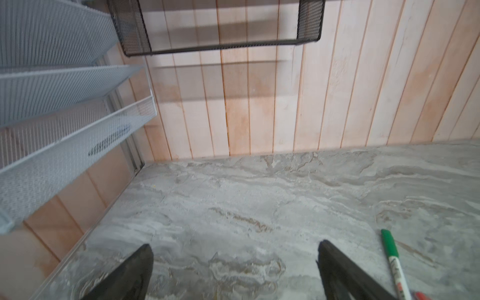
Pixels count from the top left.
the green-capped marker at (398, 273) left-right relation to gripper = right
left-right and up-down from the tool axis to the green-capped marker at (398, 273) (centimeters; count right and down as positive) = 20.6, 13.4
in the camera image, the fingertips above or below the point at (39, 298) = above
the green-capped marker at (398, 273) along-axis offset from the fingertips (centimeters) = 6.3
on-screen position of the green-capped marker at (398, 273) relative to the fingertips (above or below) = below
